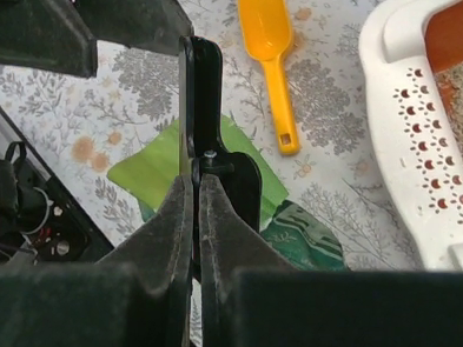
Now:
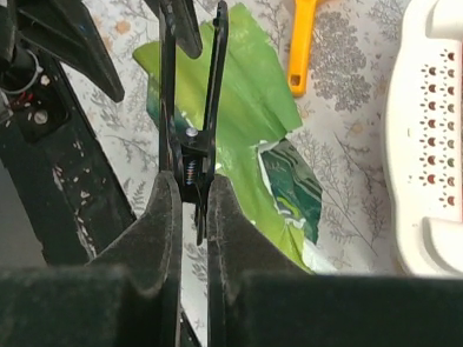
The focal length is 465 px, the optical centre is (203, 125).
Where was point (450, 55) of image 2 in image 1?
[417, 72]
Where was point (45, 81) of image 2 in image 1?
[58, 212]
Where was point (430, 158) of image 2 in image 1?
[433, 182]
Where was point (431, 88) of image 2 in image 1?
[410, 111]
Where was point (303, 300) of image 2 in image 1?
on the gripper
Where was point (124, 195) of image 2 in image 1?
hidden
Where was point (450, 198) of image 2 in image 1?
out of view
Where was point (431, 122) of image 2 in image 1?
[422, 145]
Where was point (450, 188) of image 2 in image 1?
out of view
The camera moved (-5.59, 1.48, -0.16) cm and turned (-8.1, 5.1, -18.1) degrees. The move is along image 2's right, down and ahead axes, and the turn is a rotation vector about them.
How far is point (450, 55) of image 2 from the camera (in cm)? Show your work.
Same point in image 1: (417, 72)
Lens distortion: small
With the camera's turn undone = (417, 72) rotated by (8.1, -5.1, 18.1) degrees = (388, 70)
Shift in x = 388 − 450 = -62 px
Pixels from centre = 388 − 203 = 185 px
Depth = (focal length × move right − pixels from centre × move ahead) ÷ shift = (465 × (-5.59) − 185 × (-0.16)) ÷ (-62) = (-2599.35 − (-29.6)) ÷ (-62) = -2569.75 ÷ (-62) = 41.4 cm
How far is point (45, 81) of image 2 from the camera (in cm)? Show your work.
Same point in image 1: (58, 212)
Lens distortion: small
With the camera's turn undone = (58, 212) rotated by (8.1, -5.1, 18.1) degrees = (3, 91)
Shift in x = 3 − 45 = -42 px
Pixels from centre = 3 − 203 = -200 px
Depth = (focal length × move right − pixels from centre × move ahead) ÷ shift = (465 × (-5.59) − (-200) × (-0.16)) ÷ (-42) = (-2599.35 − 32) ÷ (-42) = -2631.35 ÷ (-42) = 62.7 cm
